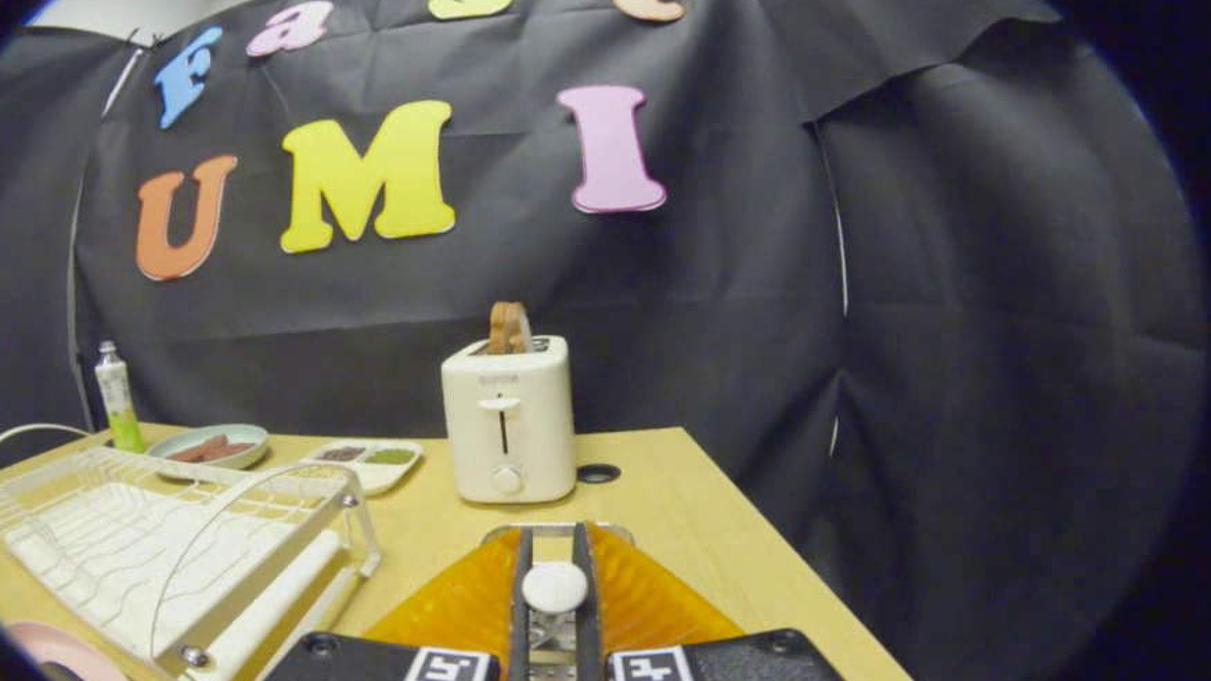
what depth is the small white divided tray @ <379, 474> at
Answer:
49.4 centimeters
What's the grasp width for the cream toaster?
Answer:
11.9 centimeters
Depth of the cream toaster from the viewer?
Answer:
39.5 centimeters
